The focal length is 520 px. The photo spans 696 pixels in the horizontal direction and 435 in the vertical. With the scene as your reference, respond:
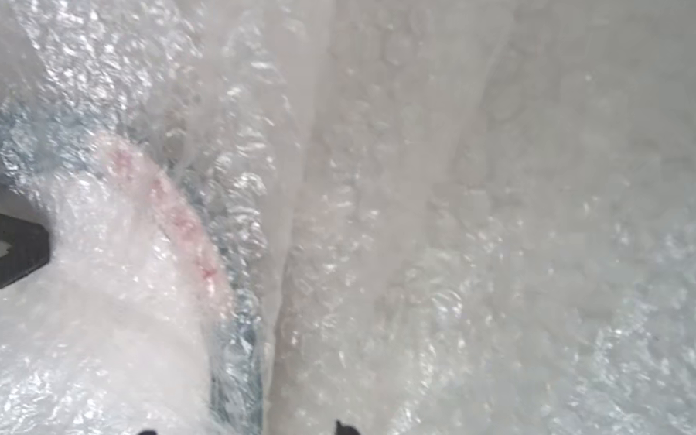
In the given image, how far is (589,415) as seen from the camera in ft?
0.63

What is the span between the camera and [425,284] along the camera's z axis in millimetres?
194

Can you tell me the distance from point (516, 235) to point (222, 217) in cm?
10.5

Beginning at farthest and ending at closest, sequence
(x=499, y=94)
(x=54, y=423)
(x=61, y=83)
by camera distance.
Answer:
(x=54, y=423) → (x=61, y=83) → (x=499, y=94)

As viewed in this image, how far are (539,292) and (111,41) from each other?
18.1 cm

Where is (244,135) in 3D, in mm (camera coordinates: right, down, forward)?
(-41, -30, 196)

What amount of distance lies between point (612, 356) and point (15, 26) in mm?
256

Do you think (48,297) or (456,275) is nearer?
(456,275)

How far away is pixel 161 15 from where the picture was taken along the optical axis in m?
0.19

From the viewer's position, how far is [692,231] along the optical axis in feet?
0.58

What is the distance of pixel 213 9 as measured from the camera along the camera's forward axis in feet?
0.62

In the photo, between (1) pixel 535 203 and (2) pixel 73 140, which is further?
(2) pixel 73 140

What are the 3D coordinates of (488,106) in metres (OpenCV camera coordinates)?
(0.045, -0.035, 0.181)

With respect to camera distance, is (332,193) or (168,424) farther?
(168,424)

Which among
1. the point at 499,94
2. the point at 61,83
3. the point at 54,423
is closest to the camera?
the point at 499,94

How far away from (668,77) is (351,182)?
10.0 cm

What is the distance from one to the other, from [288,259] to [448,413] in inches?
2.87

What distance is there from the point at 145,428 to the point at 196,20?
160mm

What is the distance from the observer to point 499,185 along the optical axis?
7.28 inches

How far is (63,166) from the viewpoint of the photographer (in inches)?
8.27

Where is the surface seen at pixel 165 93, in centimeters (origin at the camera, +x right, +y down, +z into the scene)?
(-7.5, -4.7, 19.8)

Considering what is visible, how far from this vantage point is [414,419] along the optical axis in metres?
0.20

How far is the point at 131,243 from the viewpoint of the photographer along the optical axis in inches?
8.33
